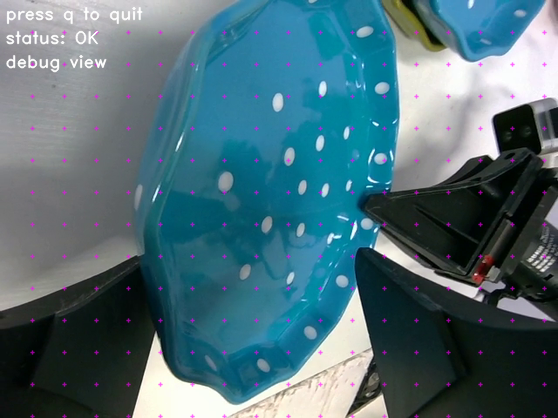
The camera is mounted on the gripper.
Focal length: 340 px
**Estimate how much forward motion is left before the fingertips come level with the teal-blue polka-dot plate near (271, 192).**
49mm

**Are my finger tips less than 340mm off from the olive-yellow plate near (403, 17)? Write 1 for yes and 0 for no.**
1

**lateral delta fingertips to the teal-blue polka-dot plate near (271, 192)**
Right 3mm

